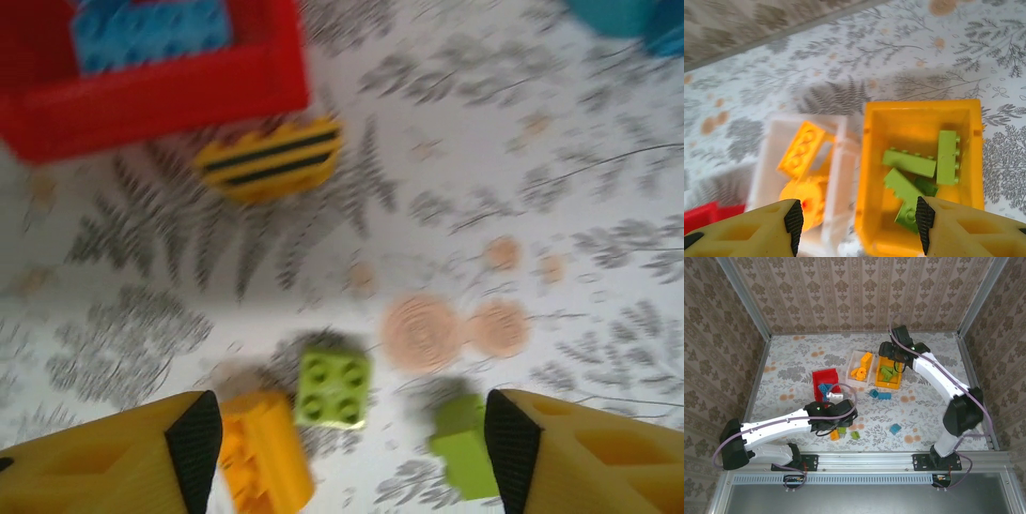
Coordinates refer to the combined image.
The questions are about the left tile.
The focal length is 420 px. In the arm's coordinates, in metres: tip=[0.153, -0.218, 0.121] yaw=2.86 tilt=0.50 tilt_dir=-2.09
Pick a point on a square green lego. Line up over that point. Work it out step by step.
Square green lego: at (333, 388)
Spot straight below the gripper: (322, 336)
Error right in the picture ≈ 0.003 m
Error up in the picture ≈ -0.020 m
Picture right, in the arm's axes = (cos(yaw), sin(yaw)) = (cos(2.86), sin(2.86)) = (-0.961, 0.278)
Picture up, in the arm's axes = (-sin(yaw), cos(yaw)) = (-0.278, -0.961)
Move = error right × picture right + error up × picture up = 0.003 × (-0.961, 0.278) + (-0.020) × (-0.278, -0.961) = (0.003, 0.020) m
Goal = tip + move = (0.153, -0.218) + (0.003, 0.020) = (0.156, -0.198) m
Length of the move = √(0.003² + 0.020²) = 0.02022 m
Lined up already (within 0.02 m)? 0.02022 ≥ 0.02, so no
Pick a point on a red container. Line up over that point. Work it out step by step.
Red container: at (161, 101)
Spot straight below the gripper: (322, 336)
Error right in the picture ≈ -0.064 m
Error up in the picture ≈ 0.099 m
Picture right, in the arm's axes = (cos(yaw), sin(yaw)) = (cos(2.86), sin(2.86)) = (-0.961, 0.278)
Picture up, in the arm's axes = (-sin(yaw), cos(yaw)) = (-0.278, -0.961)
Move = error right × picture right + error up × picture up = -0.064 × (-0.961, 0.278) + 0.099 × (-0.278, -0.961) = (0.034, -0.113) m
Goal = tip + move = (0.153, -0.218) + (0.034, -0.113) = (0.187, -0.331) m
Length of the move = √(0.034² + (-0.113)²) = 0.118 m
Lined up already (within 0.02 m)? 0.118 ≥ 0.02, so no
